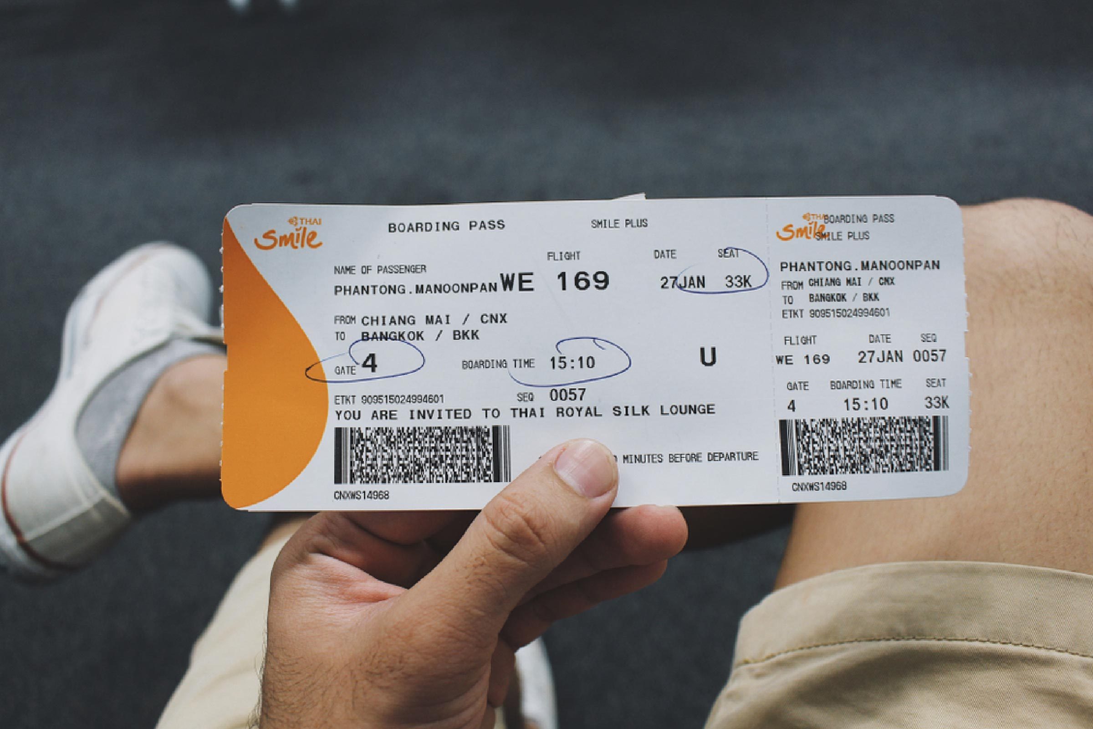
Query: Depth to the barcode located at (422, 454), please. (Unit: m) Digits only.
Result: 0.218
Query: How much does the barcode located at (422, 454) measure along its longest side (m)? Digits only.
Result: 0.048
